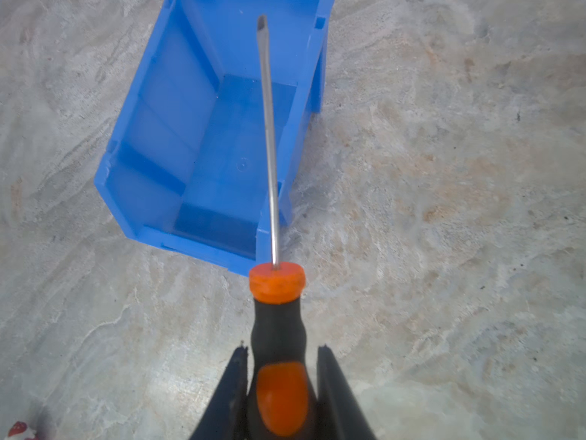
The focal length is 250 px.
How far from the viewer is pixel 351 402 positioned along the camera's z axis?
62mm

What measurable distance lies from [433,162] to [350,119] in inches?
4.11

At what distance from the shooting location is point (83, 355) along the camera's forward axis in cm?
29.2

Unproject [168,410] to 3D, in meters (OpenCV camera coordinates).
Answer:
(-0.134, 0.190, 0.271)

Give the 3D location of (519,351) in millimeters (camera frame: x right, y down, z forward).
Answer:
(215, 116, 246)

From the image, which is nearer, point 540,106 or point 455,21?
point 540,106

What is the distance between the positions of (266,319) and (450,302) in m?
0.248

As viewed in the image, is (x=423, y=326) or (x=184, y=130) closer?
(x=423, y=326)

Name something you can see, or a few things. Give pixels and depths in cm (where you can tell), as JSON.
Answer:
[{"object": "bin", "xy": [173, 108], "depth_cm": 25.9}, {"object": "shaft", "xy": [268, 128]}]

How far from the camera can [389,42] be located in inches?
12.55

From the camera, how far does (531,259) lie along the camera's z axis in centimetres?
26.0

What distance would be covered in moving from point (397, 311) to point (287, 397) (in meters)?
0.228

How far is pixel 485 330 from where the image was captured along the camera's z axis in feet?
0.829

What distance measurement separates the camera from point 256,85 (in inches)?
12.81

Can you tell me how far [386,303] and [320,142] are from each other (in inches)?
7.26

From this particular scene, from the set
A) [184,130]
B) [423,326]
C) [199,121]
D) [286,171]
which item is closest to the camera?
[286,171]

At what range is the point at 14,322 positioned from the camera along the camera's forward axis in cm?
30.8

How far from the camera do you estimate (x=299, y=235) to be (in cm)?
28.8
